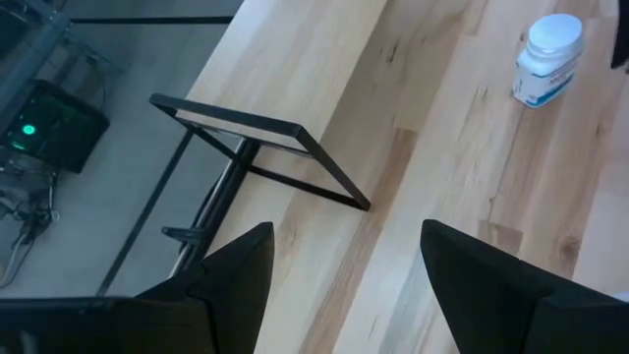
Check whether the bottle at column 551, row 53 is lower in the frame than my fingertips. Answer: No.
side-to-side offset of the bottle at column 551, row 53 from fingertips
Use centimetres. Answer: 20.1 centimeters to the right.
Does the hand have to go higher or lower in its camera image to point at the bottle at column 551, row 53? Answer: Up.
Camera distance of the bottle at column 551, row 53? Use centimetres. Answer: 28.5 centimeters.
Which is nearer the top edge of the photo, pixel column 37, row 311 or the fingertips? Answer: The fingertips.
